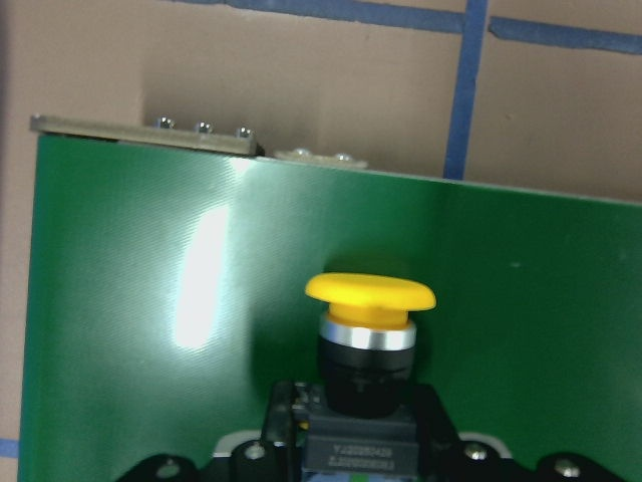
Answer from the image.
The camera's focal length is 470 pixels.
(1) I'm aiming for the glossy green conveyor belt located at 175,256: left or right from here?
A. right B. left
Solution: B.
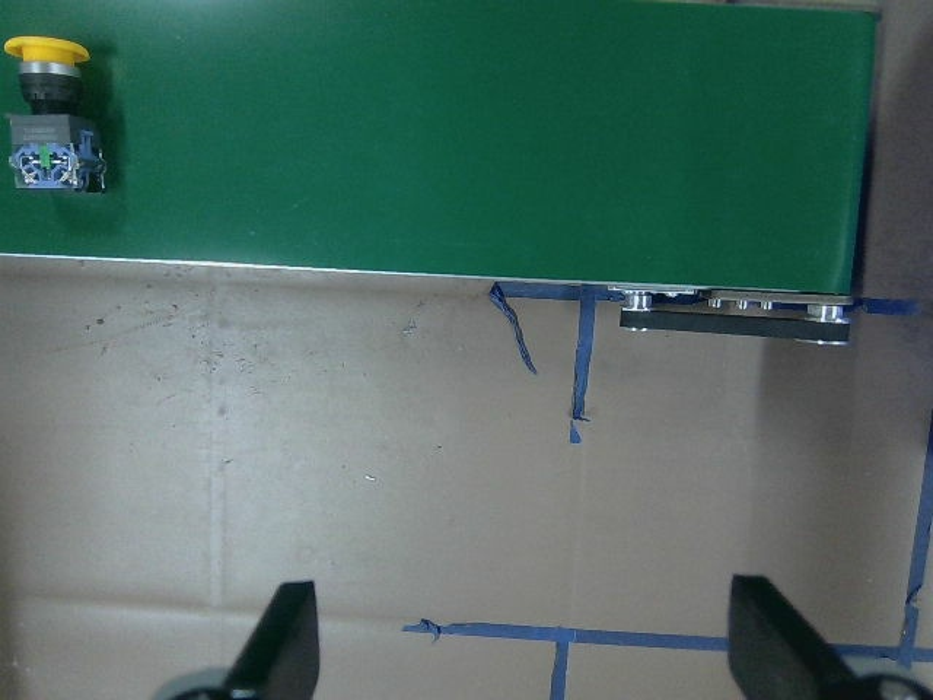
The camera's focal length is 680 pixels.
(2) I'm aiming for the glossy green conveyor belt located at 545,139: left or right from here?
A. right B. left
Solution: A.
